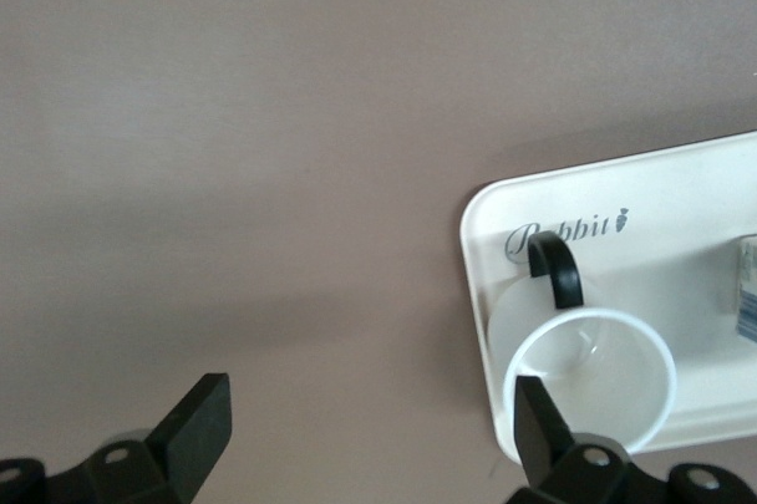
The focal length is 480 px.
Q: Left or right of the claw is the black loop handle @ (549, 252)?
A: Looks like right.
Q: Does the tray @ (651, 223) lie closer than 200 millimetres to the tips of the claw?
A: No
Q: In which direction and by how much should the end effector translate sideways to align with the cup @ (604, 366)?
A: 15.4 centimetres right, roughly.
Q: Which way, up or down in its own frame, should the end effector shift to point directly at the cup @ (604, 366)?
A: For pointing at the cup @ (604, 366), the required vertical shift in the gripper's frame is down.
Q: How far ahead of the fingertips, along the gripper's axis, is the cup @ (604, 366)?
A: About 17.4 centimetres, forward only.
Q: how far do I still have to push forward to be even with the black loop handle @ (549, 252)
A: Roughly 11.4 centimetres ahead of the tips.
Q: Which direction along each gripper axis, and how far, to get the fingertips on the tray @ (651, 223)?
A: It's 18.2 centimetres right, 4.5 centimetres up and 17.2 centimetres forward.
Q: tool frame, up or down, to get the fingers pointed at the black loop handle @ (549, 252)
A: Move up.
